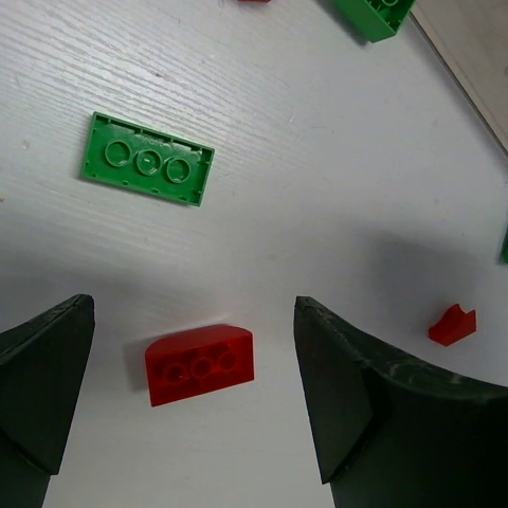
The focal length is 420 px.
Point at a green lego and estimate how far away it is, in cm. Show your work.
Pixel: (128, 156)
Endpoints: (88, 144), (206, 175)
Size in the image = √((206 - 88)² + (175 - 144)²) = 122 px
Real size ≈ 6.3 cm
Distance = focal length × real size / size in the image = 420 × 6.3 / 122 = 21.7 cm
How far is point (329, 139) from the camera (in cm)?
25.6
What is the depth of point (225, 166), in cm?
23.7
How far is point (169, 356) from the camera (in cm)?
22.9
